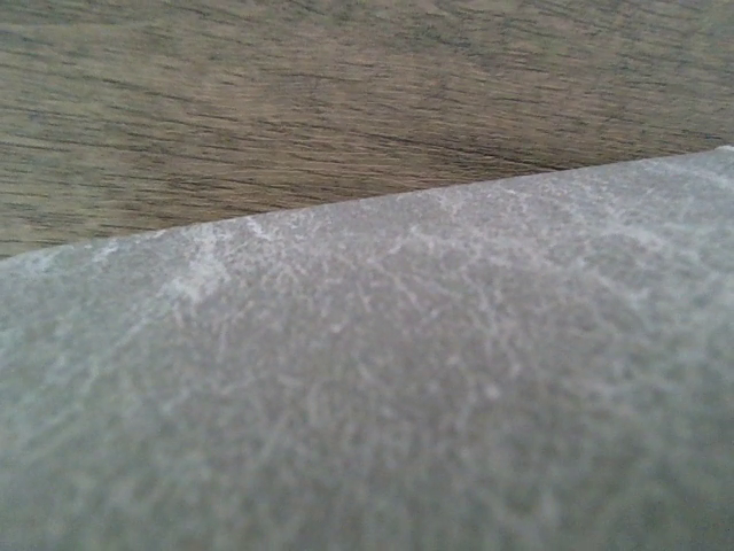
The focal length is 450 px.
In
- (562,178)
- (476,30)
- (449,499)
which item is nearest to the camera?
(449,499)

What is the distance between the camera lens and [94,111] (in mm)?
75

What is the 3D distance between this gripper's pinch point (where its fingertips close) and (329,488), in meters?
0.079

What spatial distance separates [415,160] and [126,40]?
5.3cm

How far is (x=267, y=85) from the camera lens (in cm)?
7.8

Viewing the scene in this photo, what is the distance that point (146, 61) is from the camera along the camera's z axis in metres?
0.074

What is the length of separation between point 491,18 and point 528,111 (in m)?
0.018

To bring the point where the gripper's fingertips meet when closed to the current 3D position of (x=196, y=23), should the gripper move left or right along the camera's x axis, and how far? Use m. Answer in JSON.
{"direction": "left", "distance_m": 0.030}

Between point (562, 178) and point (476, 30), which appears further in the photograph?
point (476, 30)

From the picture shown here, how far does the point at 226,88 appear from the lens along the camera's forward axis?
0.077 meters

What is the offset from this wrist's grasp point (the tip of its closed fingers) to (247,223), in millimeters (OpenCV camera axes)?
(-16, -42, -39)

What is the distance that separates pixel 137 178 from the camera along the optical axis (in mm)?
78

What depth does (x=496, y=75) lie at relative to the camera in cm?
8.4

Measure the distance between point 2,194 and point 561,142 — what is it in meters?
0.103

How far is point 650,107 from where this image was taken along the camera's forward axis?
0.298ft

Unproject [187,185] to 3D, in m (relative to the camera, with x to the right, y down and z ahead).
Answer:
(-0.033, -0.017, 0.080)

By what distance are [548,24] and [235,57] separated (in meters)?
0.058

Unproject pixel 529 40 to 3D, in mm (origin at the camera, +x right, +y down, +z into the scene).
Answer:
(30, -45, 84)

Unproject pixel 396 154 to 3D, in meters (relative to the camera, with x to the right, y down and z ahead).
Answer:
(0.005, -0.024, 0.085)

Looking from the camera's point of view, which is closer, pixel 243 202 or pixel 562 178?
pixel 562 178

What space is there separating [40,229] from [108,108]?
24 mm

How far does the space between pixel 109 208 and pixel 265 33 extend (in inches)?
1.61

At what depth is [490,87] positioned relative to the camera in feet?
0.278

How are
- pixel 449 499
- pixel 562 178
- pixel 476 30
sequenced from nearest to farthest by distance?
pixel 449 499
pixel 562 178
pixel 476 30

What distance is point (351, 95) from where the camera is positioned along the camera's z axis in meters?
0.081
